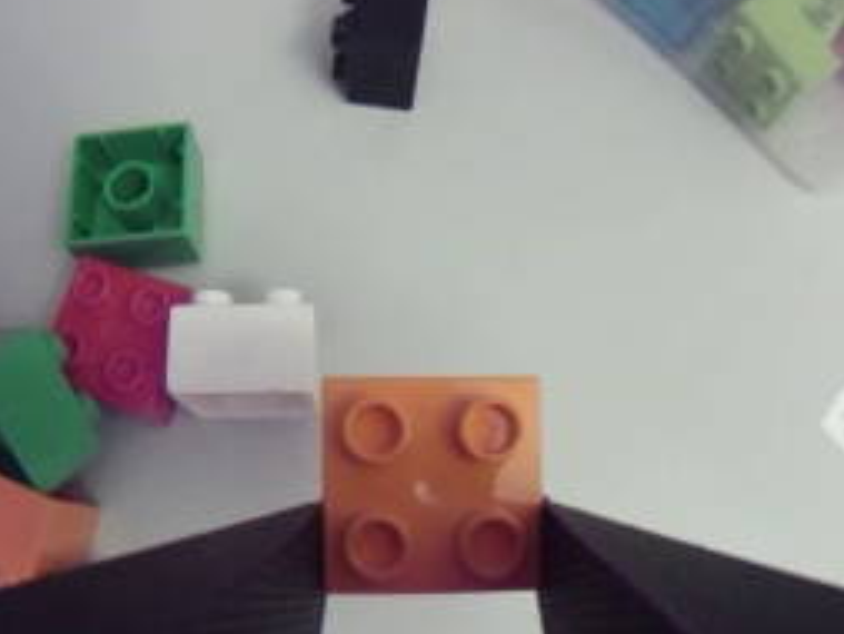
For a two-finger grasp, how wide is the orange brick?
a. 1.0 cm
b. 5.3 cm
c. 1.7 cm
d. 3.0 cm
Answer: d. 3.0 cm
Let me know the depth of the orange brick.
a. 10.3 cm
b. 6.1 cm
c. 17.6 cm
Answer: a. 10.3 cm
